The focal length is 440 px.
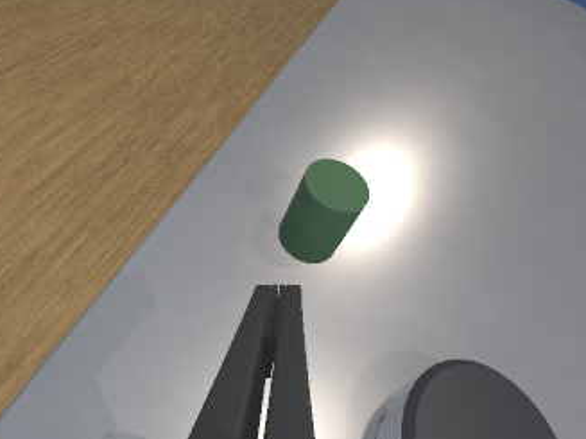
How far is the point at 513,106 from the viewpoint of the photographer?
0.482 m

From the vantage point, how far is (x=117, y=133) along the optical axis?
135.1 cm

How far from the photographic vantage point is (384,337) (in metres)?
0.252

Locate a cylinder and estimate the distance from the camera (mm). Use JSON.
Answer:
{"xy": [323, 210], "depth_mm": 230}

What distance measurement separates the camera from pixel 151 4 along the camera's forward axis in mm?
1822

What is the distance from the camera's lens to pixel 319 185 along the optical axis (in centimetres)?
23.5

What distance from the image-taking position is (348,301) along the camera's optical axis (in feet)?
0.851

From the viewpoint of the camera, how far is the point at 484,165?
1.280 ft

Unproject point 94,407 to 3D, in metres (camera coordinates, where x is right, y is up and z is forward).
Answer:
(-0.081, -0.077, 0.192)

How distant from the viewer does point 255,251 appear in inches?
10.27
